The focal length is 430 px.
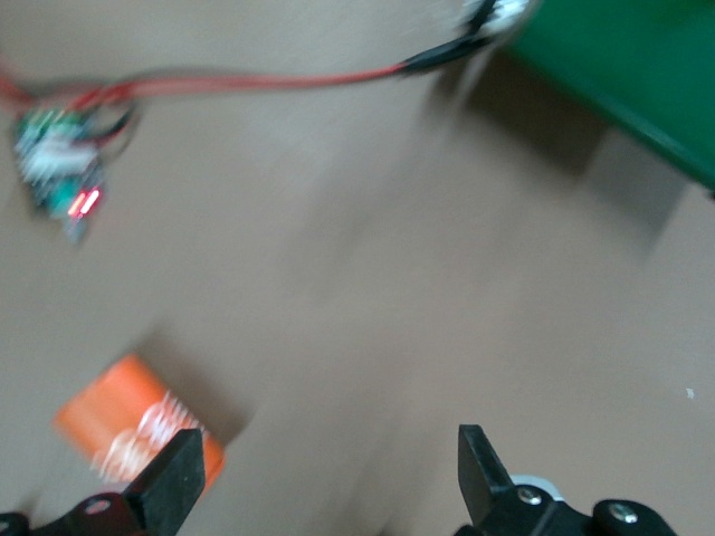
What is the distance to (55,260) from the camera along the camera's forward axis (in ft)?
0.794

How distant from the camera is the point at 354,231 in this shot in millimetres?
266

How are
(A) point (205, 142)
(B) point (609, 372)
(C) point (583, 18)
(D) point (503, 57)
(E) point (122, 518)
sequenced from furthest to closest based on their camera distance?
(B) point (609, 372), (D) point (503, 57), (A) point (205, 142), (C) point (583, 18), (E) point (122, 518)

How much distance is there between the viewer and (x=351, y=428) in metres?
0.271

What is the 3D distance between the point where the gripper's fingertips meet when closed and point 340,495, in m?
0.134

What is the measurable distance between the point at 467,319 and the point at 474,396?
5.1 cm

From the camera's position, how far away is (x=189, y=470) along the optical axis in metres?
0.137

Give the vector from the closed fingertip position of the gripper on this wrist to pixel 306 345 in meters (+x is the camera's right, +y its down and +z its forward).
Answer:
(-0.023, -0.018, 0.101)

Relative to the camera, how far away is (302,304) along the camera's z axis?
10.37 inches

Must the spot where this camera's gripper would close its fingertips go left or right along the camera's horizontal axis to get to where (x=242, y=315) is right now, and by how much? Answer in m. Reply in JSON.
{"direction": "left", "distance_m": 0.060}

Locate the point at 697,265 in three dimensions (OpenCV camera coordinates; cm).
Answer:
(23.7, -0.5, 30.2)

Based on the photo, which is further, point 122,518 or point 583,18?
point 583,18

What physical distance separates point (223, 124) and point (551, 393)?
0.271 m

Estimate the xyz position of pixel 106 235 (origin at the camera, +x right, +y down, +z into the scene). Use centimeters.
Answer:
(-14.5, -2.2, 24.5)

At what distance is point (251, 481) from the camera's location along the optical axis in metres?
0.264

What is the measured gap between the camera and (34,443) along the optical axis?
247mm

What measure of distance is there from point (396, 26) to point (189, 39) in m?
0.122

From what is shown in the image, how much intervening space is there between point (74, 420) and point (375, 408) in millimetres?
164

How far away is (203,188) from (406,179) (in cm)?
12.1

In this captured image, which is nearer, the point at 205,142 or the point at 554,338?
the point at 205,142

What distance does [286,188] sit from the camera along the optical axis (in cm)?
25.8

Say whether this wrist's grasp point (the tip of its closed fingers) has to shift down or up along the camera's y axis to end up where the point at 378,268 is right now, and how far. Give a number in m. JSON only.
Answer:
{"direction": "up", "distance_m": 0.065}

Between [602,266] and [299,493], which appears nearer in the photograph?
[299,493]

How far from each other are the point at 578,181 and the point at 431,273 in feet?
0.383

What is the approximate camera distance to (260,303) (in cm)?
26.0

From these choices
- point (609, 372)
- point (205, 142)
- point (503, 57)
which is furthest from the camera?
point (609, 372)

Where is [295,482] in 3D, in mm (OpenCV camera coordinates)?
(-41, 131, 268)
